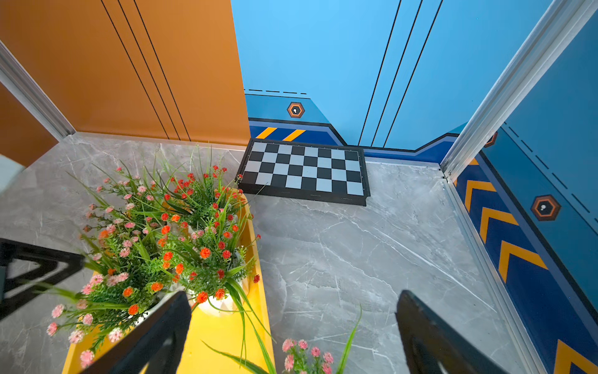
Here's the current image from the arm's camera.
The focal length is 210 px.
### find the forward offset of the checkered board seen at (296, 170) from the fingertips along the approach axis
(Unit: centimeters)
41.5 cm

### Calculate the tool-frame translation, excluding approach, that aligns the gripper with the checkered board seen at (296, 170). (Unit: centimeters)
0.5 cm to the right / 11.9 cm down

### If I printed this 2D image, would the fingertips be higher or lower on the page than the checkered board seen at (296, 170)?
lower

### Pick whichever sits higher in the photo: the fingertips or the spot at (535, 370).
the fingertips

